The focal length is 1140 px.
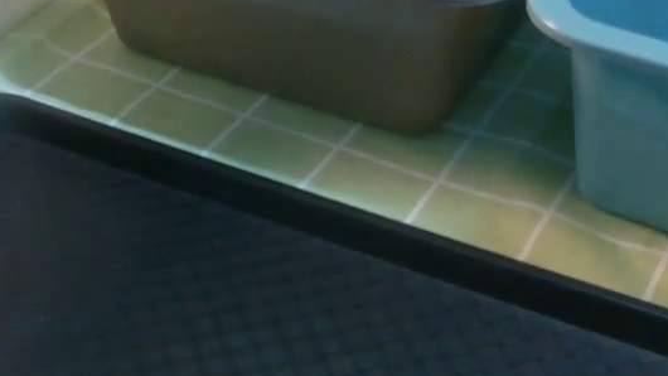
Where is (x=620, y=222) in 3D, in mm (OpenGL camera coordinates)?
(116, -15, -473)

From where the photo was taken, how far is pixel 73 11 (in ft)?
1.954

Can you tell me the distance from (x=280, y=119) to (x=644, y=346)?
0.199 metres

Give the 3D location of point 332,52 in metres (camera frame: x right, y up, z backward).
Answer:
(-0.001, 0.057, -0.493)

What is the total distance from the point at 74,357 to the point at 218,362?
0.051m

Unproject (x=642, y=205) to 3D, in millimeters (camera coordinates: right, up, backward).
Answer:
(122, -7, -463)

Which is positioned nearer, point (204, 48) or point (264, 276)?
point (264, 276)

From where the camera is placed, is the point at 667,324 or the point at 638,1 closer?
the point at 667,324

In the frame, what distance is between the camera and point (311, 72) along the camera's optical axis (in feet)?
1.680

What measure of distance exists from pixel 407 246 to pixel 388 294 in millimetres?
22

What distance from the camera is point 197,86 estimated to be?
0.546 m

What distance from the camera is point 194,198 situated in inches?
18.56

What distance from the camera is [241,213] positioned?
1.525 ft

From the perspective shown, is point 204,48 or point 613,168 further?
point 204,48

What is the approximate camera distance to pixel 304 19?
1.590 feet

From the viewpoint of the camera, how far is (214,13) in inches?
20.12

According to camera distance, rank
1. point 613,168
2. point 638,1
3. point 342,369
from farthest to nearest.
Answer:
point 638,1 → point 613,168 → point 342,369

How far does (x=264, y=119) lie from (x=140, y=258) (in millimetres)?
112

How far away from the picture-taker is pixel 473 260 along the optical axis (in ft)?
1.413

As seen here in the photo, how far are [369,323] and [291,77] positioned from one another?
14.7cm

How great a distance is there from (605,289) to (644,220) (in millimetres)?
62

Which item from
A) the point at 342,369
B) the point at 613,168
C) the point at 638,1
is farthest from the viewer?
the point at 638,1

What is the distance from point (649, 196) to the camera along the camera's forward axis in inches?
17.95
